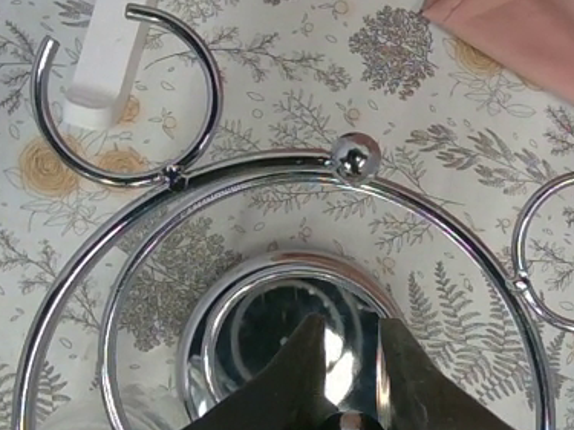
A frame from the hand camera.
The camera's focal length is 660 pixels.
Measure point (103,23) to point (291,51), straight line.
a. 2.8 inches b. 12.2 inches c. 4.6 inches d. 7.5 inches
c
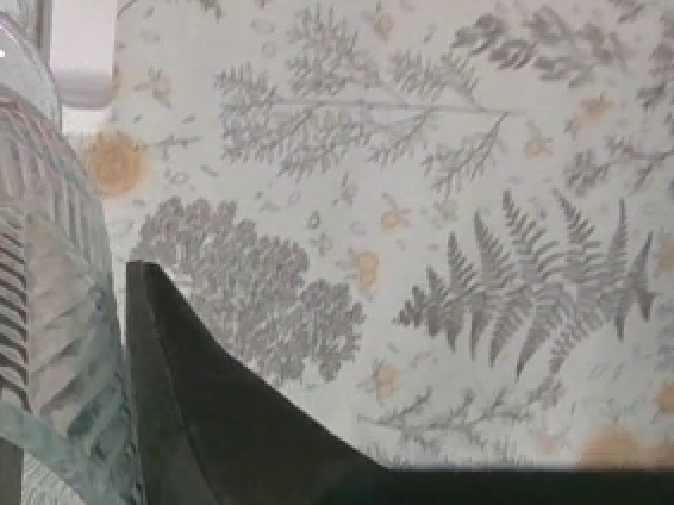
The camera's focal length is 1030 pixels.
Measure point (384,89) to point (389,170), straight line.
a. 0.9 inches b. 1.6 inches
b
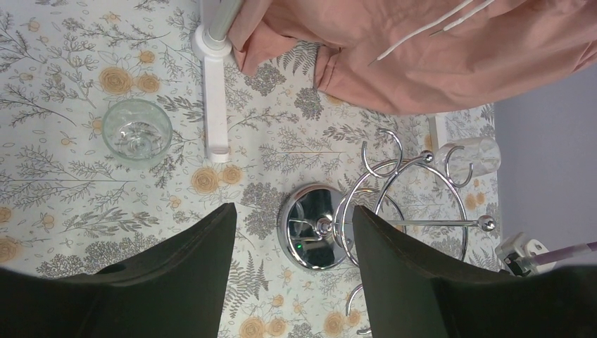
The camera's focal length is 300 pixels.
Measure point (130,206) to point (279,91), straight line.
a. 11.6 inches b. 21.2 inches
a
